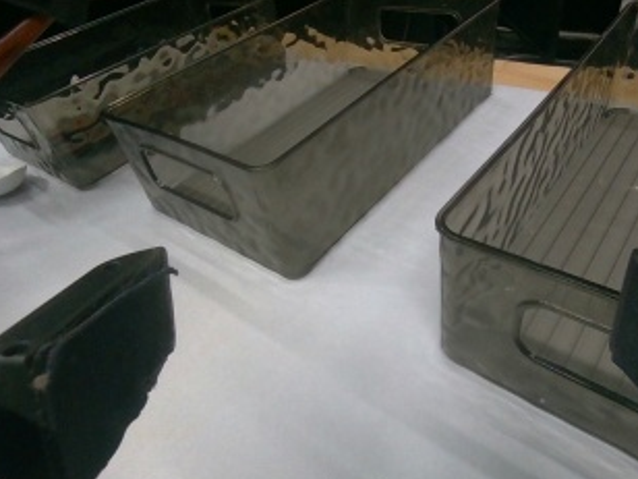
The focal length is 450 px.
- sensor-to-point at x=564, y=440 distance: 16.4cm.
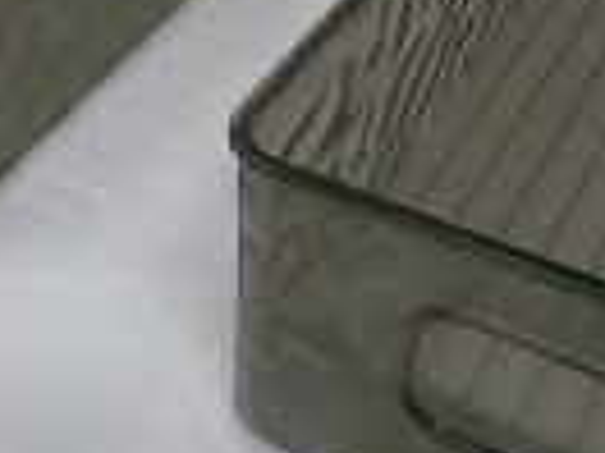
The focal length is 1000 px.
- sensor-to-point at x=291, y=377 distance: 18.7cm.
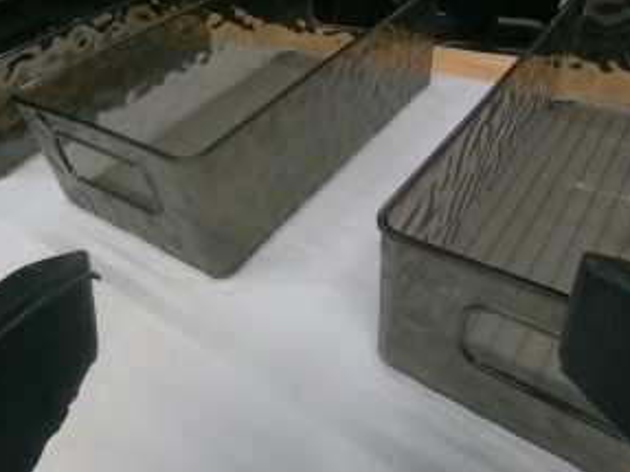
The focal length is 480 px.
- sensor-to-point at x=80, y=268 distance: 7.6cm.
